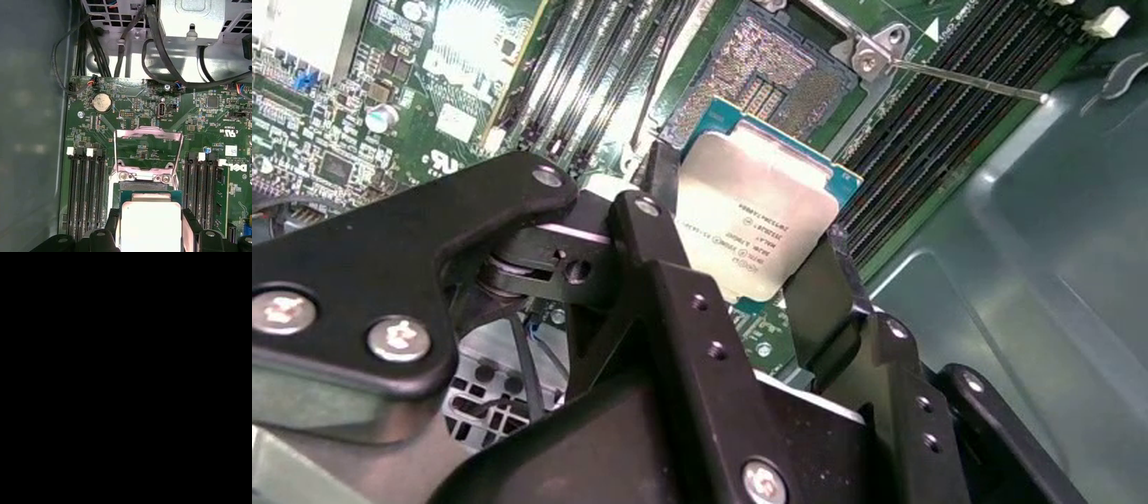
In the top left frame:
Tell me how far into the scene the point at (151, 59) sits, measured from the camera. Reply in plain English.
24.9cm, roughly.
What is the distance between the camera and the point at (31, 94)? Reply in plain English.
Its depth is about 16.5cm.
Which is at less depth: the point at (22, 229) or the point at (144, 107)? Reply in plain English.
Looks like the point at (22, 229).
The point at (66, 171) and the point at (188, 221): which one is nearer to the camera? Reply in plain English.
the point at (188, 221)
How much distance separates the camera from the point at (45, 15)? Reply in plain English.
Estimated at 17.9cm.
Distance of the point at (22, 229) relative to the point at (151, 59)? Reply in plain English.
21.3cm or so.
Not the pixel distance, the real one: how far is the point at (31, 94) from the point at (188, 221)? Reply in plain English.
It's about 14.4cm.
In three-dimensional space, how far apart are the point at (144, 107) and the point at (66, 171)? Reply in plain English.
Just about 11.1cm.
